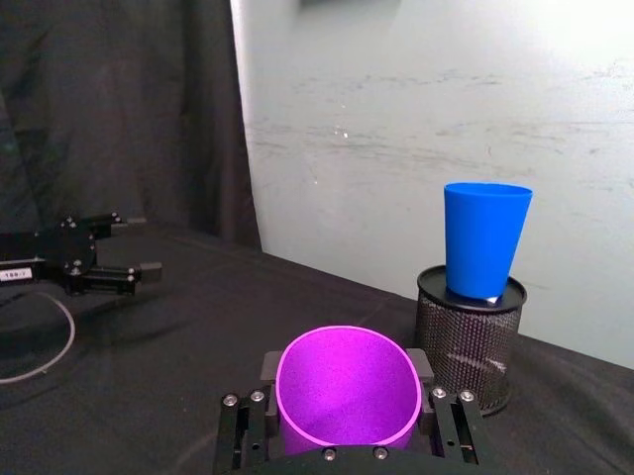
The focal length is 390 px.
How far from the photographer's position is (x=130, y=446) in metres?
0.280

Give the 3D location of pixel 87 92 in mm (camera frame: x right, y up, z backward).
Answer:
(-425, 271, -718)

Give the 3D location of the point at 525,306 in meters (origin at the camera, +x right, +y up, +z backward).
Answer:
(0.364, -0.119, -0.674)

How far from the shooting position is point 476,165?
67.1 centimetres

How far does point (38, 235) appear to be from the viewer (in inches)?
13.67

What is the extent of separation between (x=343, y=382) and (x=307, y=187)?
0.804 m

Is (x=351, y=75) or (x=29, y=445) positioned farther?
(x=351, y=75)

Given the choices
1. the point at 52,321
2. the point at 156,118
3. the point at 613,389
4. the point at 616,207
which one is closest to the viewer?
the point at 613,389

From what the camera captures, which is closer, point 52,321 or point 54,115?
point 52,321

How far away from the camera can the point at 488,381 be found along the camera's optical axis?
0.989ft

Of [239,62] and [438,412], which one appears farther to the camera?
[239,62]

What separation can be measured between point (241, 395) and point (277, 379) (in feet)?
0.685

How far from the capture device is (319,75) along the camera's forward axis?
84.8 centimetres

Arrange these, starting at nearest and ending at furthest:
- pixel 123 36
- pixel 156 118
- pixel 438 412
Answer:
pixel 438 412 < pixel 123 36 < pixel 156 118

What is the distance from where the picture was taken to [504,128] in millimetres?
628

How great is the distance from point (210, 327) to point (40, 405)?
0.546ft

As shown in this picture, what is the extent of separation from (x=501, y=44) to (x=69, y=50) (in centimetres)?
73.3

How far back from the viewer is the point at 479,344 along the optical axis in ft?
0.946

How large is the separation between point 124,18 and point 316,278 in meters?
0.622

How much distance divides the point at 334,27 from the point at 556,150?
0.489 meters

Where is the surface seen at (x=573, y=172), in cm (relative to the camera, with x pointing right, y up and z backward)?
(38.5, 9.9, -58.0)

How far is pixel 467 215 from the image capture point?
27.8 centimetres

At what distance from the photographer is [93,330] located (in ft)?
1.414
